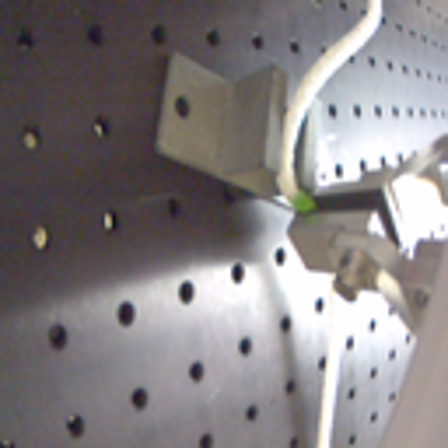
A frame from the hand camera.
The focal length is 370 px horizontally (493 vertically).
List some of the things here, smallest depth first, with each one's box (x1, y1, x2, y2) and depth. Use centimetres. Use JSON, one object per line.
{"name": "white cable", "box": [276, 0, 382, 203], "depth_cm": 12.5}
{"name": "perforated metal pegboard", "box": [0, 0, 448, 448], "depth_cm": 12.7}
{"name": "grey metal bracket", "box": [158, 52, 287, 196], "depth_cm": 14.1}

